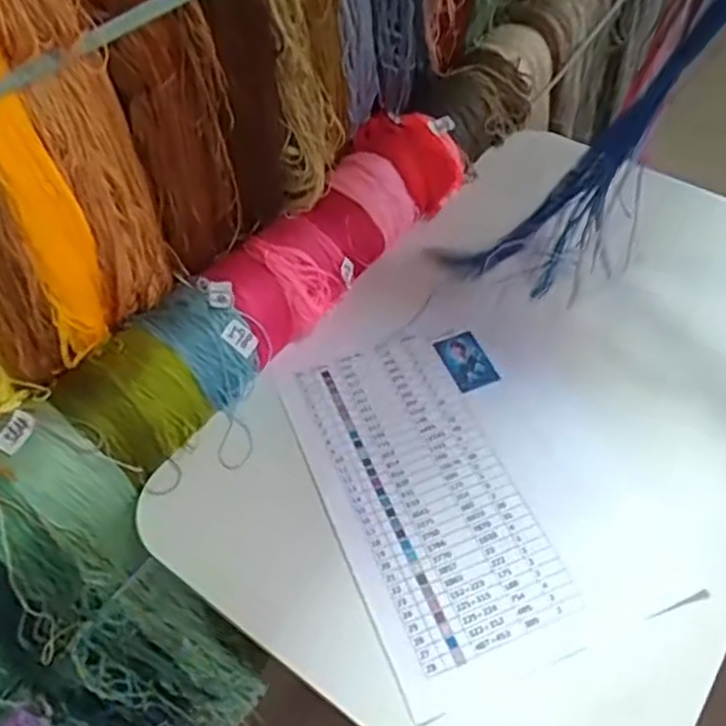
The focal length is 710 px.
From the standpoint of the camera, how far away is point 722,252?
2.042 feet

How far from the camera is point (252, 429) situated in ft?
1.78

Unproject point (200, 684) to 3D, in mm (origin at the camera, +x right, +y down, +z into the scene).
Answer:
(-164, 326, 715)

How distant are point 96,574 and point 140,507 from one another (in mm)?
60

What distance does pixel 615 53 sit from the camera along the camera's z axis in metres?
0.85

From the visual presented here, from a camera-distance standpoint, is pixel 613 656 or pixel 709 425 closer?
pixel 613 656

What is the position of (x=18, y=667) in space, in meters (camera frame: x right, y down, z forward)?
(-0.231, 0.205, 0.476)

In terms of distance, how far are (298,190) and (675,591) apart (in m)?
0.41

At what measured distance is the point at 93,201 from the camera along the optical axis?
1.499 ft

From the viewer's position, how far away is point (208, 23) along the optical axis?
47.1cm

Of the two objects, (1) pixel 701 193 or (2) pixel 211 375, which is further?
(1) pixel 701 193

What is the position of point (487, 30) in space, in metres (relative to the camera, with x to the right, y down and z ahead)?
(0.128, -0.342, 0.727)

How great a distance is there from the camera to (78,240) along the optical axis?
18.29 inches

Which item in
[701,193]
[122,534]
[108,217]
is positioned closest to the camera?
[108,217]

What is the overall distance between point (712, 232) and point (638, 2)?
354mm

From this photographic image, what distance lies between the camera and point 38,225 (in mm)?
438

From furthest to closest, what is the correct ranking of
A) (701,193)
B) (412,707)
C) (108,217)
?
(701,193), (108,217), (412,707)

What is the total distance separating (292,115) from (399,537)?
329 millimetres

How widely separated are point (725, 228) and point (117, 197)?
51.5 centimetres

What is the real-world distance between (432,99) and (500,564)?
438 millimetres

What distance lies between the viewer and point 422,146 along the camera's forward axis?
0.65 meters

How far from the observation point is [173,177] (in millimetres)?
497

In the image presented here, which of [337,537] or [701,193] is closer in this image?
[337,537]
